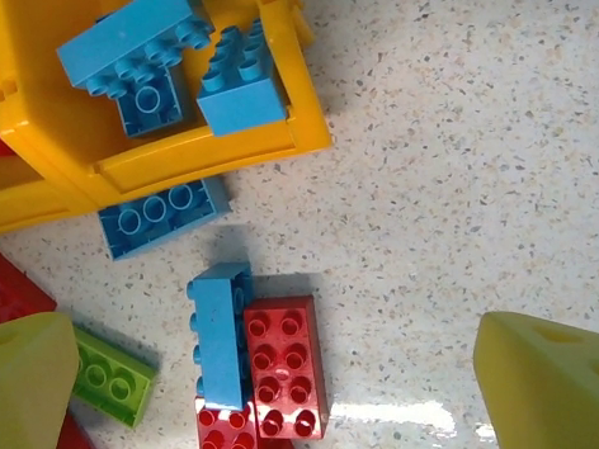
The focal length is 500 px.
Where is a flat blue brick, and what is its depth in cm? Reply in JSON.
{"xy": [164, 214], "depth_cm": 24.8}
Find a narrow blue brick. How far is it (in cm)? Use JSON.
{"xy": [221, 331], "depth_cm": 23.3}
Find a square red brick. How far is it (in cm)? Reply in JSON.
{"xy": [284, 363], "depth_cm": 23.4}
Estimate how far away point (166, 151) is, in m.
0.223
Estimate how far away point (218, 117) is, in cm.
20.0
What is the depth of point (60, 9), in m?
0.241
